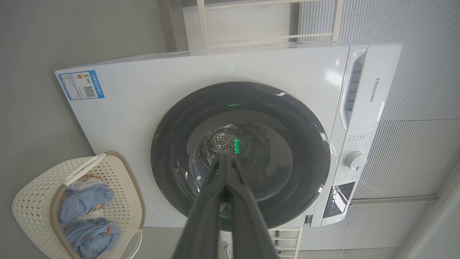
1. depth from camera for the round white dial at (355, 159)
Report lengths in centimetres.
49.1
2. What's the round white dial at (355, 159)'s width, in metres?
0.053
